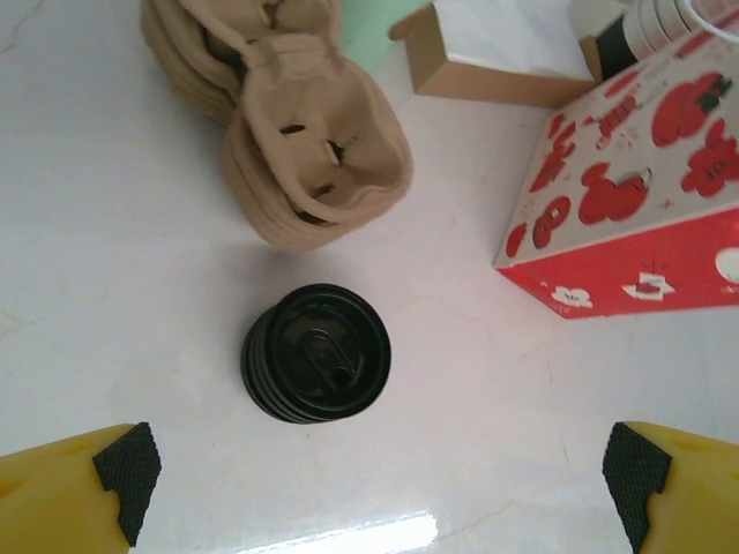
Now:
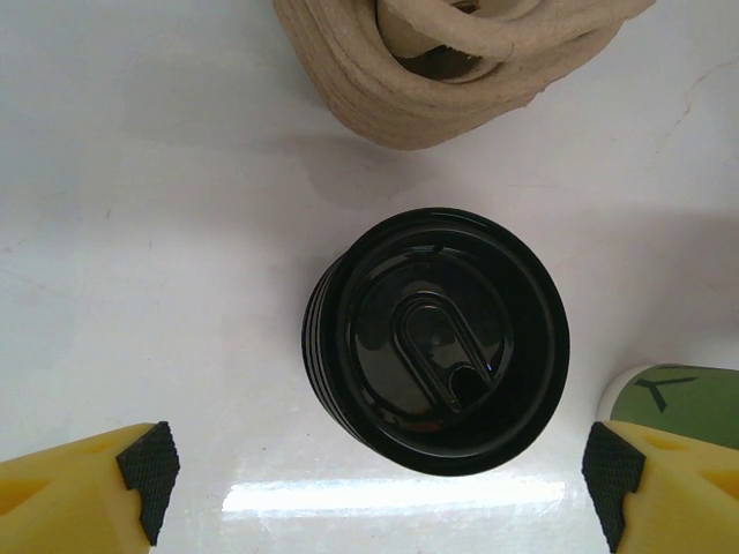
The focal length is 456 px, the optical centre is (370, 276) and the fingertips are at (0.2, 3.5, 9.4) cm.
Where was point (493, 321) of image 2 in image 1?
[352, 344]
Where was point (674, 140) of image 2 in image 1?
[448, 239]
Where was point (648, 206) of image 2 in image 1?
[438, 277]
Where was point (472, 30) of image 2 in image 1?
[331, 213]
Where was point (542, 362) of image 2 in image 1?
[378, 362]
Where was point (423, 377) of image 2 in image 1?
[317, 375]
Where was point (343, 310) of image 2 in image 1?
[274, 339]
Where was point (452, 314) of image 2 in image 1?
[330, 341]
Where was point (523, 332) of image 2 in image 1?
[368, 349]
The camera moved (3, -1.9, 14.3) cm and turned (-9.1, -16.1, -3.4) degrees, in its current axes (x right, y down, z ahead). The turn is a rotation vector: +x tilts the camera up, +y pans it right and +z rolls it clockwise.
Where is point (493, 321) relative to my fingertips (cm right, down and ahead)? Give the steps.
In image 1: (352, 344)
Lens distortion: small
Corrected for the turn = (352, 344) rotated by (9.1, 16.1, 3.4) degrees = (480, 274)
Disparity in y = 274 - 321 = -47 px
Pixels from centre = 274 - 276 = -2 px
Depth = (focal length * move down - pixels from centre * move ahead) / disparity = (456 * (-1.9) - (-2) * 14.3) / (-47) = (-866.4 - (-28.6)) / (-47) = -837.8 / (-47) = 17.8 cm
Right of the camera = (x - centre x) * depth / focal length = (493 - 370) * 17.8 / 456 = 4.8 cm
Down from the camera = (y - centre y) * depth / focal length = (321 - 276) * 17.8 / 456 = 1.8 cm
Offset = (right, down, depth) - fingertips = (4.8, 1.8, 17.8) - (0.2, 3.5, 9.4) = (4.6, -1.7, 8.4) cm
Between the fingers? no
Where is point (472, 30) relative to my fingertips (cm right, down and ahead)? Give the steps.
In image 1: (331, 213)
Lens distortion: small
Corrected for the turn = (331, 213) rotated by (9.1, 16.1, 3.4) degrees = (468, 136)
Disparity in y = 136 - 30 = 106 px
Pixels from centre = 136 - 276 = -140 px
Depth = (focal length * move down - pixels from centre * move ahead) / disparity = (456 * (-1.9) - (-140) * 14.3) / 106 = (-866.4 - (-2002)) / 106 = 1135.6 / 106 = 10.7 cm
Right of the camera = (x - centre x) * depth / focal length = (472 - 370) * 10.7 / 456 = 2.4 cm
Down from the camera = (y - centre y) * depth / focal length = (30 - 276) * 10.7 / 456 = -5.8 cm
Offset = (right, down, depth) - fingertips = (2.4, -5.8, 10.7) - (0.2, 3.5, 9.4) = (2.2, -9.3, 1.3) cm
Between the fingers? no
